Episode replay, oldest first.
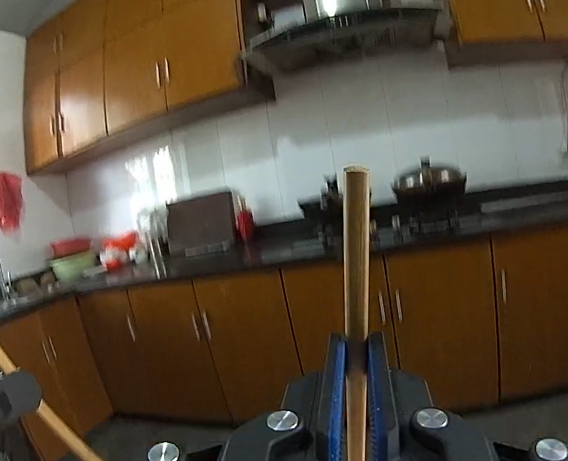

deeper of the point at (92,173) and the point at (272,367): the point at (92,173)
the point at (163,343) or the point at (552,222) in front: the point at (552,222)
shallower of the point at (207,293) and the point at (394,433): the point at (394,433)
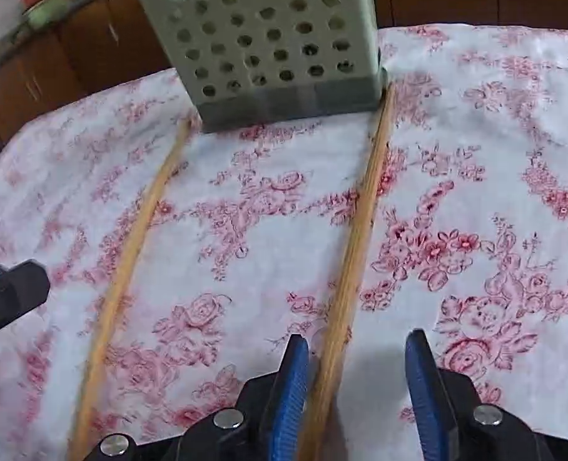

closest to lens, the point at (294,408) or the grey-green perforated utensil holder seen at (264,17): the point at (294,408)
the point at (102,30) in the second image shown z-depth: 5 ft
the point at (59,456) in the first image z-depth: 4 ft
